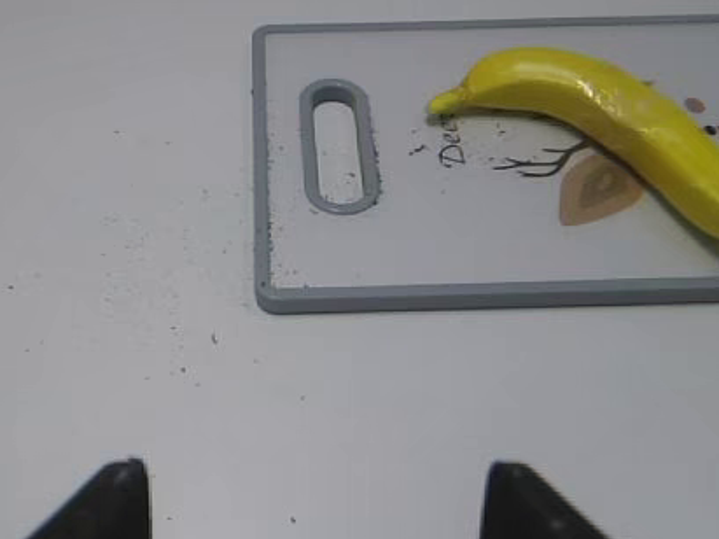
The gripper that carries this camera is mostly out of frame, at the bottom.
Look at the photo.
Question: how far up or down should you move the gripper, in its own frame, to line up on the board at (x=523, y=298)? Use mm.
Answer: Go 71 millimetres down.

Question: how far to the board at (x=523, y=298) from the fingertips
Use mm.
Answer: Looks like 311 millimetres.

